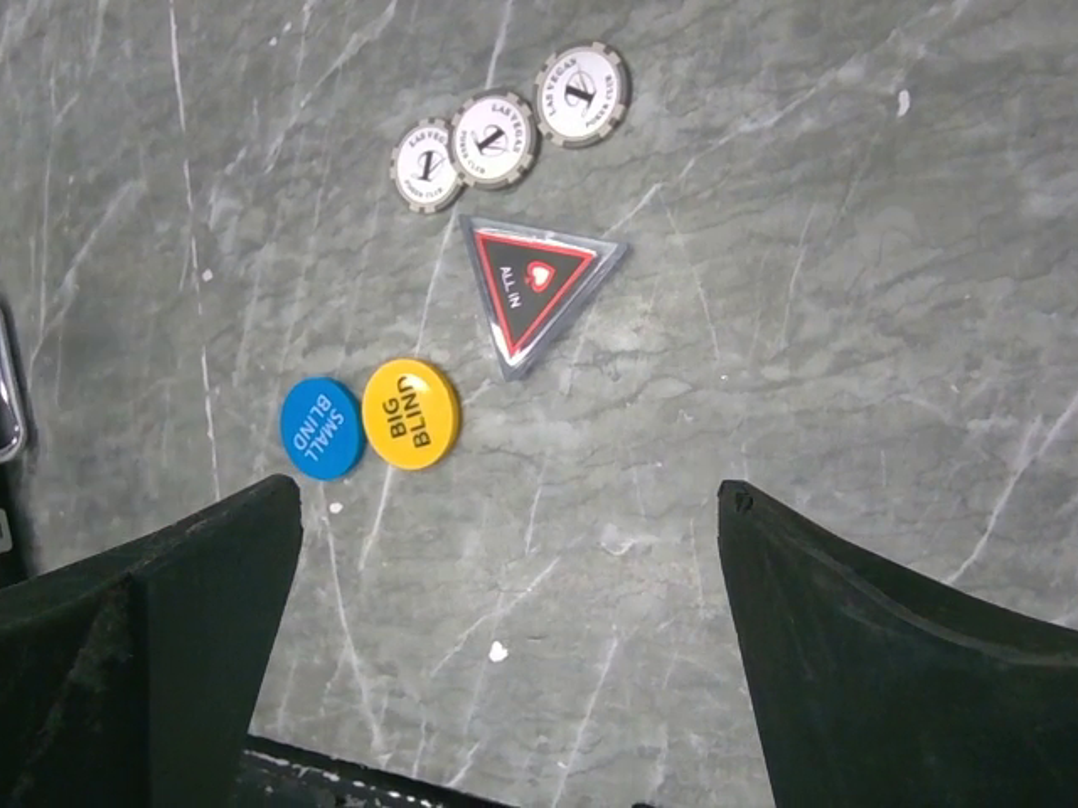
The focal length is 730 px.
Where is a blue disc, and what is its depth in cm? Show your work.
Location: (319, 421)
Edge pixels: (313, 379), (329, 479)
Span in pixels = √((329 - 313)² + (479 - 379)²) = 101 px
Real span ≈ 4.9 cm
Distance = focal length × real span / span in pixels = 730 × 4.9 / 101 = 35.4 cm
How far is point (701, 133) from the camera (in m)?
0.26
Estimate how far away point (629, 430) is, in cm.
28.7
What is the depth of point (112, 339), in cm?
42.5
